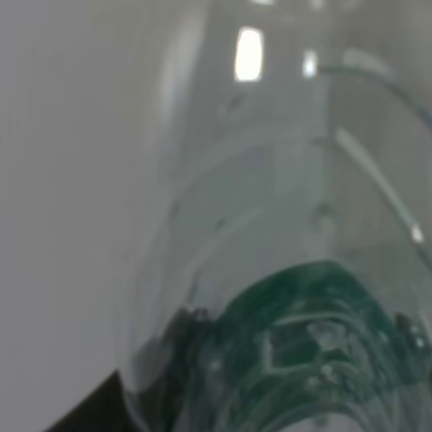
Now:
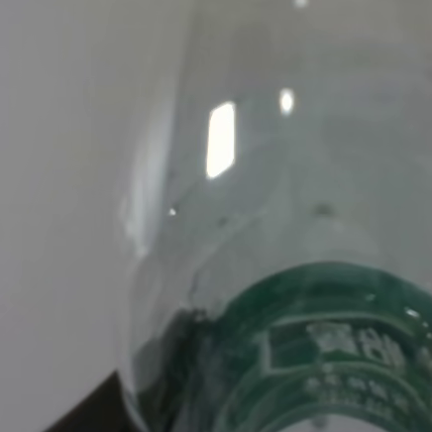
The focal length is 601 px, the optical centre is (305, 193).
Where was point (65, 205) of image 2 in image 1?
out of view
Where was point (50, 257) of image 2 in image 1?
out of view
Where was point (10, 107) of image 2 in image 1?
out of view
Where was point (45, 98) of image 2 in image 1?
out of view
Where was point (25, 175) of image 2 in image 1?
out of view
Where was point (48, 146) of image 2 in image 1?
out of view
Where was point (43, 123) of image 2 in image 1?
out of view
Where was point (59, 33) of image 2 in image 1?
out of view
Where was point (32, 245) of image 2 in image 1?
out of view
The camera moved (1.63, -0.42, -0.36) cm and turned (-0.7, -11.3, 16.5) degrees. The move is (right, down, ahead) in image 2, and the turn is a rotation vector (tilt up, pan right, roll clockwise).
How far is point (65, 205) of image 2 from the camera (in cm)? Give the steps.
Match in image 1: out of view, so can't triangulate
Estimated depth ≈ 25.6 cm
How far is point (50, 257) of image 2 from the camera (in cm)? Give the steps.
Match in image 1: out of view, so can't triangulate
Estimated depth ≈ 26.1 cm
